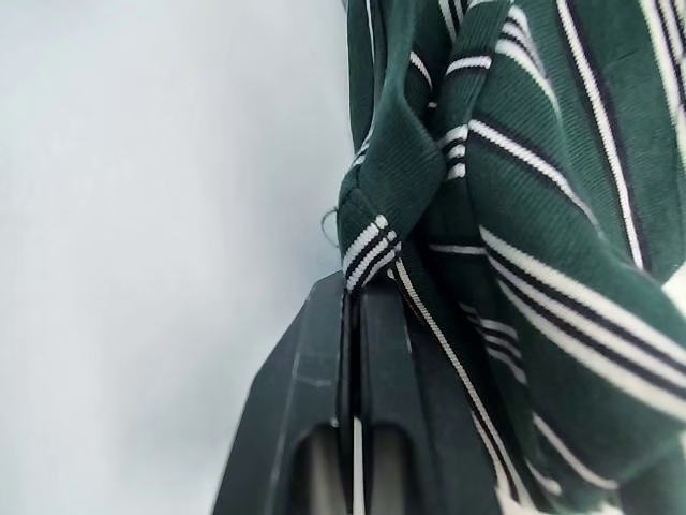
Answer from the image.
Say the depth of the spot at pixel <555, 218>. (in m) About 0.062 m from the camera.
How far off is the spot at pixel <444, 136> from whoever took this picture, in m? Looks like 0.073 m.
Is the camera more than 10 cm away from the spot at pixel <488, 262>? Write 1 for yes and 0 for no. 0
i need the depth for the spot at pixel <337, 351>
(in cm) The depth is 6.0 cm.
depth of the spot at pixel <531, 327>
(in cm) It's roughly 6.5 cm from the lens.
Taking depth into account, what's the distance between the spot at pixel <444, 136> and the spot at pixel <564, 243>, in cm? About 3.3 cm apart.
